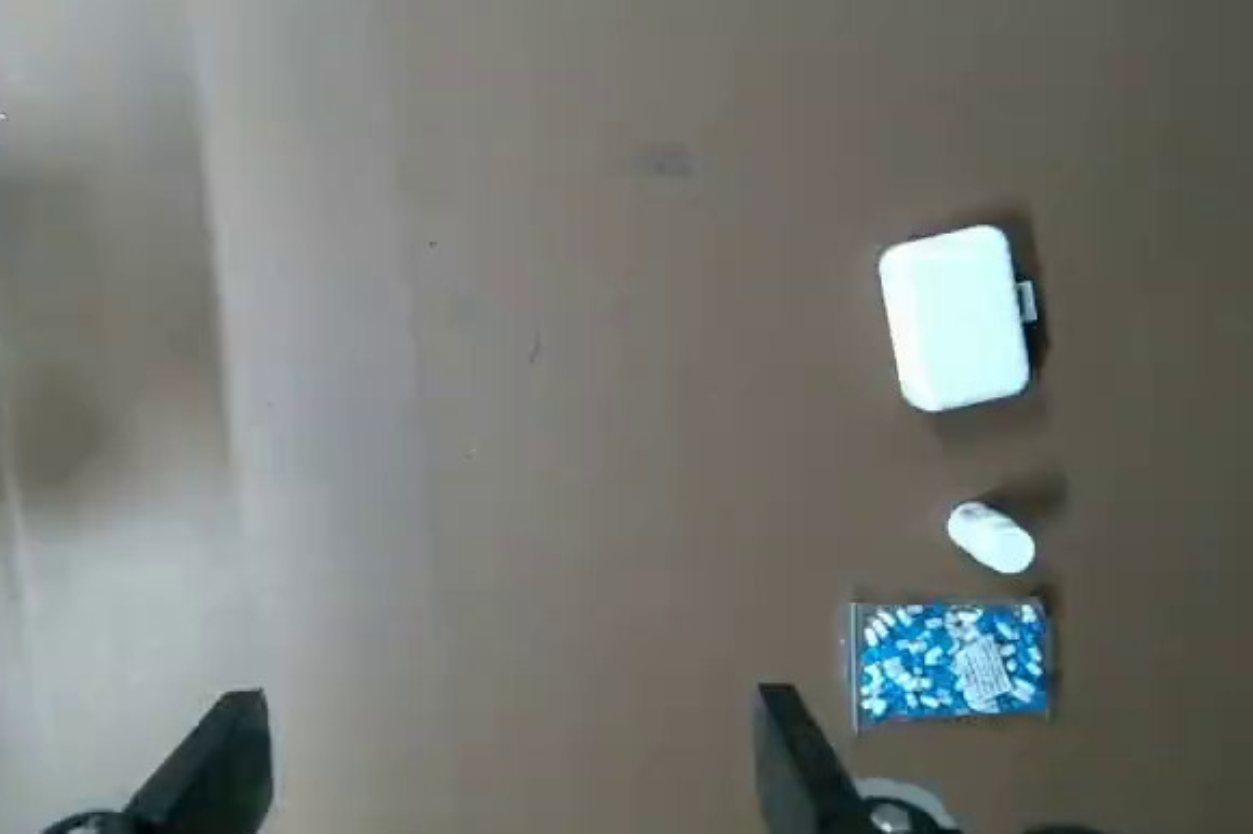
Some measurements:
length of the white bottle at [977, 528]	2.3 inches
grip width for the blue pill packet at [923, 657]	3.2 inches
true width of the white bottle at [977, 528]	1.3 inches
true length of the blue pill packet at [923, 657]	5.3 inches
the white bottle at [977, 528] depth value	21.0 inches
